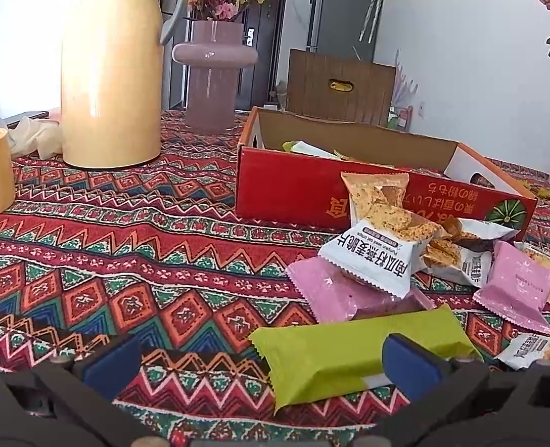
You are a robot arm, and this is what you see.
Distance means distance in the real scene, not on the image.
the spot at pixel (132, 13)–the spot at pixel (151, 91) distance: 106 mm
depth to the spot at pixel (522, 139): 1117 mm
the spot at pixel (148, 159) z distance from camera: 472 mm
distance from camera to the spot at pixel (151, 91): 442 mm
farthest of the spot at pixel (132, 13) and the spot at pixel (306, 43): the spot at pixel (306, 43)
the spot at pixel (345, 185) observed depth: 342 mm
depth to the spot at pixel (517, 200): 343 mm
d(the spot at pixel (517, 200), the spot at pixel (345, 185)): 194 mm
